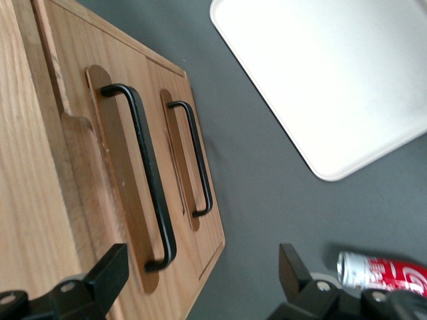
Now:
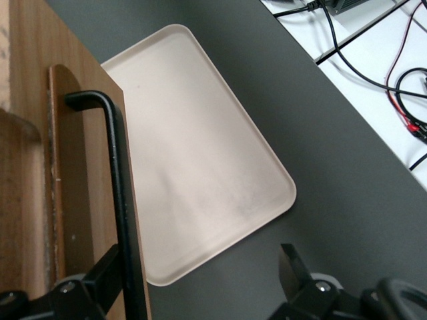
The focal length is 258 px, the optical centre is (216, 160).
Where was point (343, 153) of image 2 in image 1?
out of view
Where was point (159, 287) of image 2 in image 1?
[327, 182]
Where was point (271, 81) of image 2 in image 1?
out of view
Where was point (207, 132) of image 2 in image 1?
[373, 31]
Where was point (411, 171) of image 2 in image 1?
out of view
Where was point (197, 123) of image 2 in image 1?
[362, 22]
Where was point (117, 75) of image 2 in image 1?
out of view
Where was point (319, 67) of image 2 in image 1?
out of view
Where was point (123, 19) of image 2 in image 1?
out of view
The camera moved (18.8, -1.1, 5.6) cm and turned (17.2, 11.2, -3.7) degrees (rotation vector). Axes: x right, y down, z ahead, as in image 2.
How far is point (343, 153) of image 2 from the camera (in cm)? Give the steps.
Same point in image 1: out of view, so can't triangulate
Depth ≈ 41.4 cm
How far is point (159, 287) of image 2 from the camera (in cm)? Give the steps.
Same point in image 1: (327, 182)
Lens distortion: small
With the camera's turn undone = (327, 182) rotated by (-17.2, -11.2, 3.7) degrees = (273, 267)
Shift in x = 273 - 159 = 114 px
Pixels from centre = 273 - 216 = 57 px
Depth = (focal length × move right - pixels from centre × move ahead) / shift = (258 × 18.8 - 57 × 5.6) / 114 = (4850.4 - 319.2) / 114 = 4531.2 / 114 = 39.7 cm
